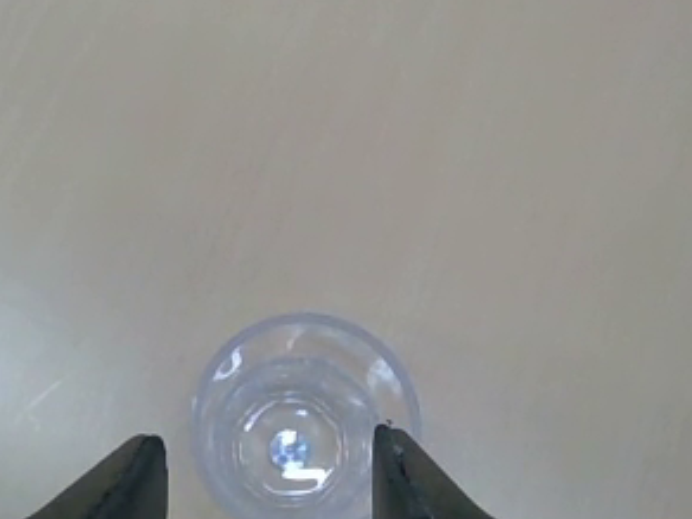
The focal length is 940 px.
- the depth at point (456, 508)? Tell me briefly.
- It's roughly 10.7 cm from the lens.
- Depth of point (103, 136) from the viewer? Tell me briefly.
- About 34.5 cm from the camera.
- Estimate the real-world distance between point (110, 13) and point (103, 136). Tell me briefly.
- Somewhere around 5.1 cm.
- Tell me the distance from the camera to point (110, 13). Tell me briefly.
- It's roughly 36.0 cm from the lens.
- Which is farther out, point (619, 72) or point (34, 456)? Tell me briefly.
- That's point (619, 72).
- distance from camera to point (432, 221)? Tell me briefly.
- It's about 35.0 cm away.
